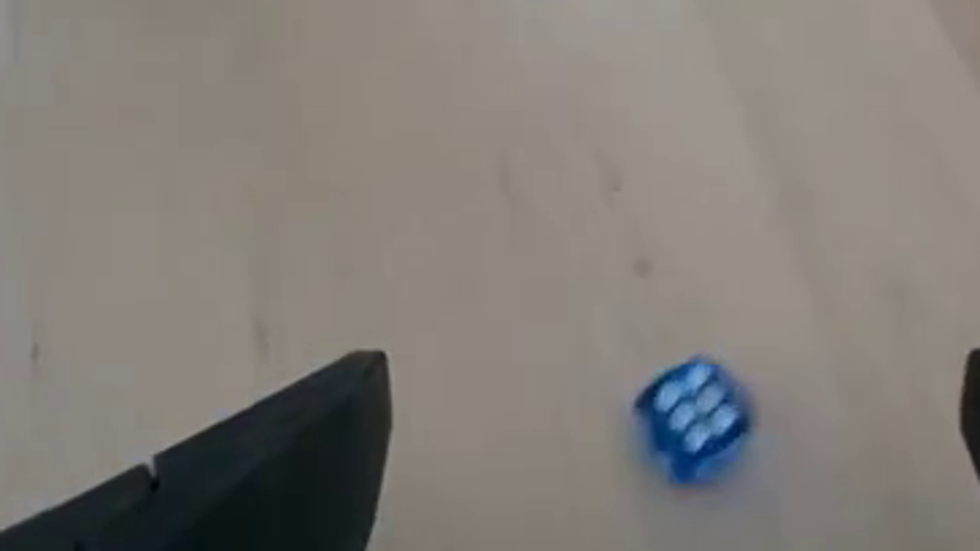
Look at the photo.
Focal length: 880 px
Input: gripper aperture needed for the tiny blue die at (692, 406)? Measure in cm. Return JSON.
Output: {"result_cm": 1.7}
Input: What is the distance between the camera and the tiny blue die at (692, 406)? Measure in cm. Return JSON.
Output: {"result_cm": 13.5}
